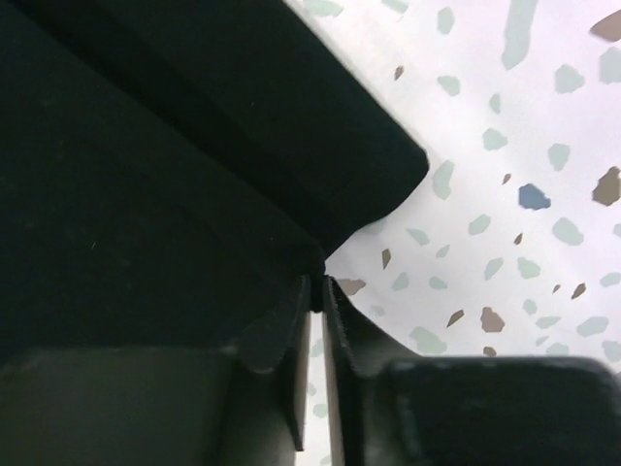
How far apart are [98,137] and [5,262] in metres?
0.077

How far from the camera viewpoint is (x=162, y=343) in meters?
0.196

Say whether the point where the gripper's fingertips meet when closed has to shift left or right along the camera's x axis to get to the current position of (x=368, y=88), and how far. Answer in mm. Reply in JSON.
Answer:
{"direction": "right", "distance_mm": 22}

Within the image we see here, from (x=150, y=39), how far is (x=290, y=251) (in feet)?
0.330

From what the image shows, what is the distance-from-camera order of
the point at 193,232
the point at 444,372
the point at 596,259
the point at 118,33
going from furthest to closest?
the point at 596,259 → the point at 193,232 → the point at 118,33 → the point at 444,372

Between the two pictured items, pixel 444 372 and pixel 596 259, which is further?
pixel 596 259

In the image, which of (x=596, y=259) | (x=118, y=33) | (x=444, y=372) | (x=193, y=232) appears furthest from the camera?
(x=596, y=259)

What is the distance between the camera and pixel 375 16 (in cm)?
14.8

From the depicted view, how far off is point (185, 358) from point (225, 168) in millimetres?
131

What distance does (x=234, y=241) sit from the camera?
0.567 feet

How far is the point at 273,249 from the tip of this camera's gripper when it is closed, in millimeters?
34

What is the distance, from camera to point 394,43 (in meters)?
0.152

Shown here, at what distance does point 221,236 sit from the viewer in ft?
0.565

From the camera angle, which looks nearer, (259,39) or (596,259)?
(259,39)

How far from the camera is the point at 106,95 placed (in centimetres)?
14.6

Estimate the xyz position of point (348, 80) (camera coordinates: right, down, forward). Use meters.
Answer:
(0.012, -0.064, 0.153)

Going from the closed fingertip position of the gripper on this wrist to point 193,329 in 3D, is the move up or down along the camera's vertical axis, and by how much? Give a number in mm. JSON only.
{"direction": "down", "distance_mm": 28}

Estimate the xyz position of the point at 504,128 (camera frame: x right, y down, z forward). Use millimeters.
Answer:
(83, -50, 170)

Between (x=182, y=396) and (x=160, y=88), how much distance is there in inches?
5.50

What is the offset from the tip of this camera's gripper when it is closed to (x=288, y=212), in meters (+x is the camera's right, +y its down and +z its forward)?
(-0.012, -0.030, 0.022)

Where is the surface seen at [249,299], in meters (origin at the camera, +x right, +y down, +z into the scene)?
(-0.034, 0.030, 0.189)

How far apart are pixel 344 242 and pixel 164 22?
0.383 feet

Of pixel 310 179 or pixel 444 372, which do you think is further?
pixel 310 179

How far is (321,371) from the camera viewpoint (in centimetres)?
21.6

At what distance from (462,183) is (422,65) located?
0.056 metres

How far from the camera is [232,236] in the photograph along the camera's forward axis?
0.563 feet

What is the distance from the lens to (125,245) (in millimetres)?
172
